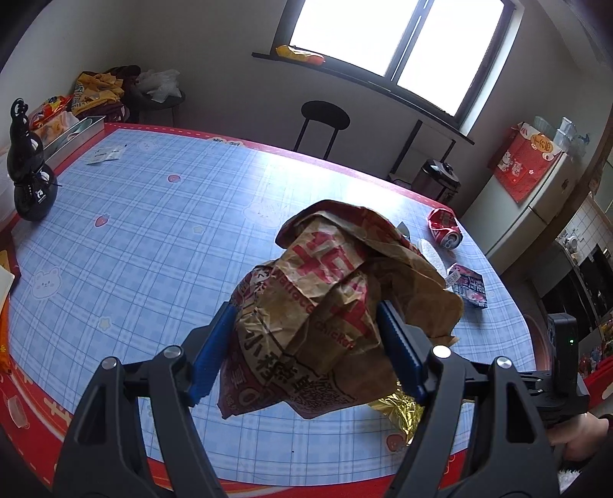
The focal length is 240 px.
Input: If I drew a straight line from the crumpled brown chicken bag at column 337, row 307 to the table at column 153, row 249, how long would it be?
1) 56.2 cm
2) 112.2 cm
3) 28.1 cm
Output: 3
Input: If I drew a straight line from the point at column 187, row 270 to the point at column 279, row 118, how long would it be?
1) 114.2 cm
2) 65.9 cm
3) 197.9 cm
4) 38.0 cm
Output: 1
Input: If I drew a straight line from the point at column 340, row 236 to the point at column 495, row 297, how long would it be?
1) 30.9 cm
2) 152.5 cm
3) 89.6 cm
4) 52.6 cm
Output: 4
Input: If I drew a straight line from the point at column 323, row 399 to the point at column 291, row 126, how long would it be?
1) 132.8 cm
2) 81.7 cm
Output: 1
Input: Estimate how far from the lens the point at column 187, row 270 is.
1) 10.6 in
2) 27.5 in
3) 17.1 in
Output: 1
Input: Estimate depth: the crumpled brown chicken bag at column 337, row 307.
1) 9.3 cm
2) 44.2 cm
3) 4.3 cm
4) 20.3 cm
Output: 1
